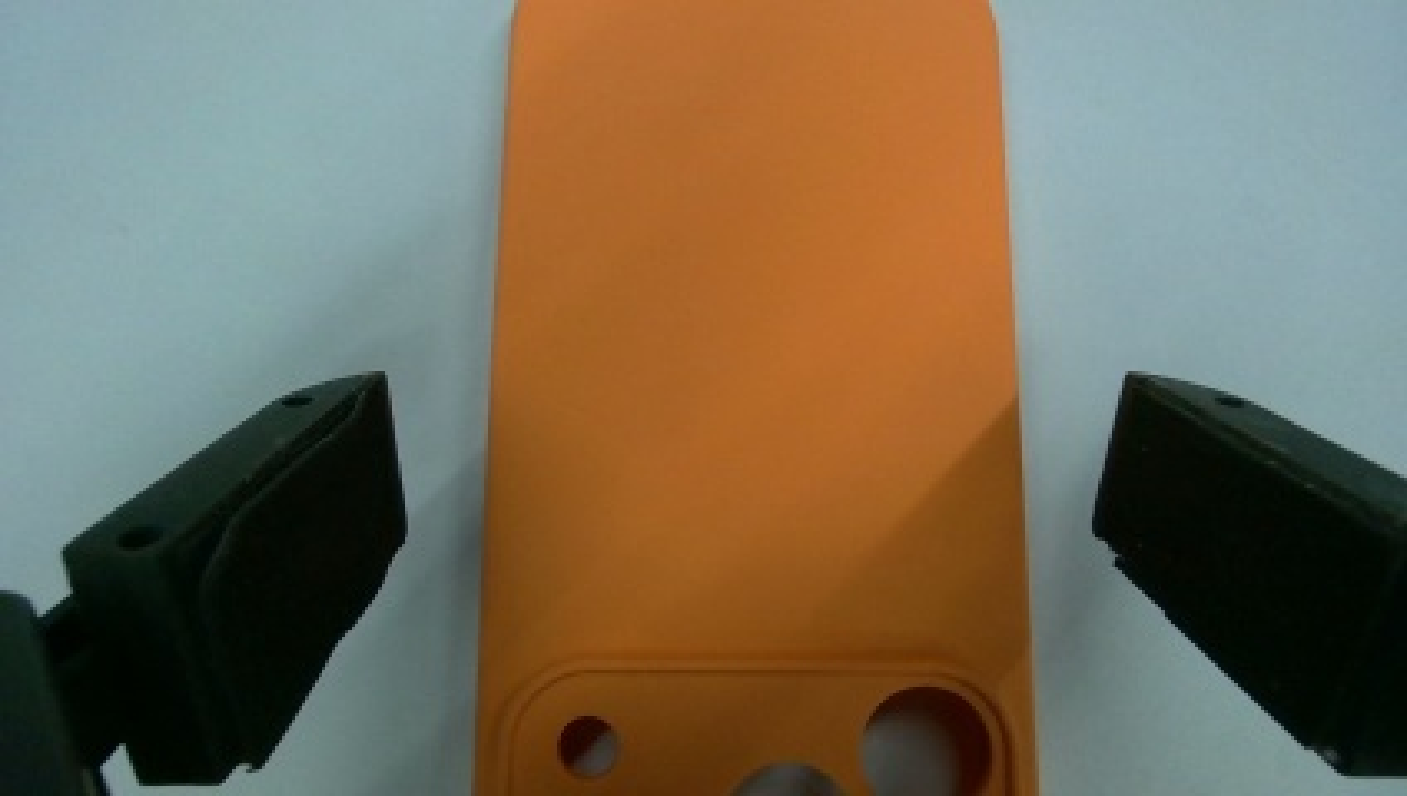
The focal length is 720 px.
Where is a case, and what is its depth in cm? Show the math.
Pixel: (748, 300)
Endpoints: (492, 397), (1017, 397)
Size in the image = 1017 − 492 = 525 px
True size ≈ 7.5 cm
Depth = focal length × true size / size in the image = 720 × 7.5 / 525 = 10.3 cm
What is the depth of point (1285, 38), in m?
0.125
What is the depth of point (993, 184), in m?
0.108
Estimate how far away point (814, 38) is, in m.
0.110
